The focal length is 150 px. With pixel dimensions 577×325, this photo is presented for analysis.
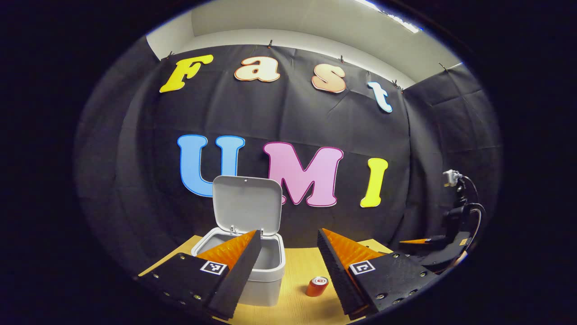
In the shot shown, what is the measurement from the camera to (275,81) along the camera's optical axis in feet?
2.043

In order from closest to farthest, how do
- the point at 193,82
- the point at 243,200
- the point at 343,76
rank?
the point at 243,200
the point at 193,82
the point at 343,76

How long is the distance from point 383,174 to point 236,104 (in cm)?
86.9

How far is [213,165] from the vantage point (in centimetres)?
58.3

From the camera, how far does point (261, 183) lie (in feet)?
1.228

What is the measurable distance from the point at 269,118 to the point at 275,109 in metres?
0.065

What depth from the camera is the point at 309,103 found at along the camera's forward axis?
63.9 cm

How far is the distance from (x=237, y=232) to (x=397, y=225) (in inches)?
38.68

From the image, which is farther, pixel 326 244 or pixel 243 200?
pixel 243 200

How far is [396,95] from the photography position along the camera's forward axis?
0.704 meters

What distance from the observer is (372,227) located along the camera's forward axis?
0.688m

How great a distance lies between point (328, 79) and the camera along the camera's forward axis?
0.653m

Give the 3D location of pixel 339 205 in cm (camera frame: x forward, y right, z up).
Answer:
(65.4, 24.8, -21.6)

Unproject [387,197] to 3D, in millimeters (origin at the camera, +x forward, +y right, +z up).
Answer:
(686, 585, -211)

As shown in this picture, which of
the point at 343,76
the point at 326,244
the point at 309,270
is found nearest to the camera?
the point at 326,244

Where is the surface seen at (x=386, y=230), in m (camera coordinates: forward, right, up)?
(0.695, 0.638, -0.479)

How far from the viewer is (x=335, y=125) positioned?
64.6cm

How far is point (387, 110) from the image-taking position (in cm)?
69.0

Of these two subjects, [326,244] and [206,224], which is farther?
[206,224]

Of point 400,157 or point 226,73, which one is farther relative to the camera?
point 400,157

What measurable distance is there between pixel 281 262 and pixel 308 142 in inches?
21.04

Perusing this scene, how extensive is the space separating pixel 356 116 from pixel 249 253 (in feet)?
2.582

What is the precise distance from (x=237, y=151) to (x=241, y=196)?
295 millimetres
